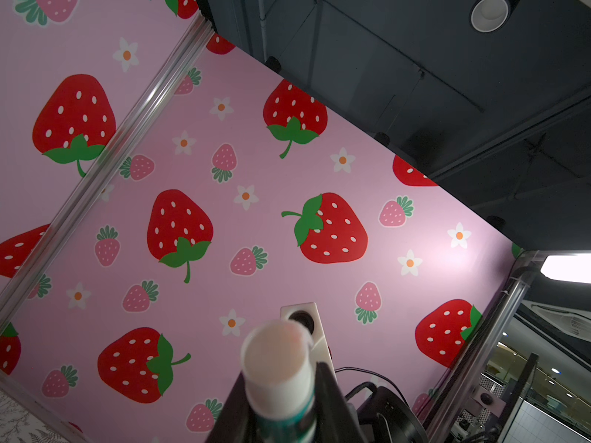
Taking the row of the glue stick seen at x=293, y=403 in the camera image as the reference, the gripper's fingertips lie above it.
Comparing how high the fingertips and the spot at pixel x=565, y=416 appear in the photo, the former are higher.
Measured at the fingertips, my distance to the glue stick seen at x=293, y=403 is 34 millimetres.
